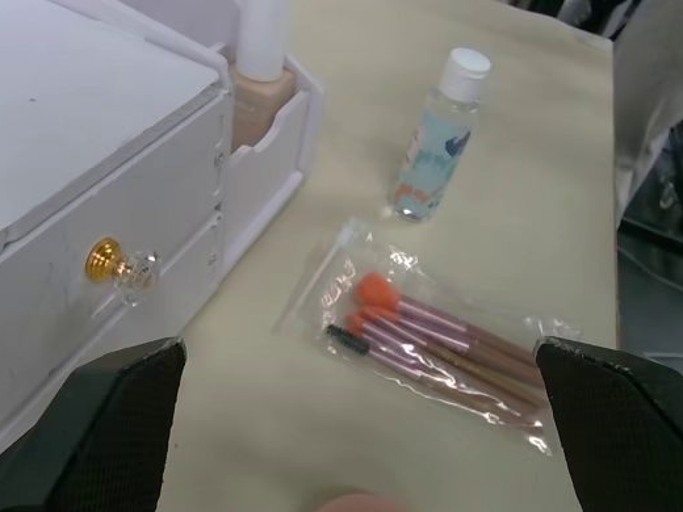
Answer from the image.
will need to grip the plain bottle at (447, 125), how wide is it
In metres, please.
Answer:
0.029 m
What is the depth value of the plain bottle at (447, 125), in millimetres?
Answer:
285 mm
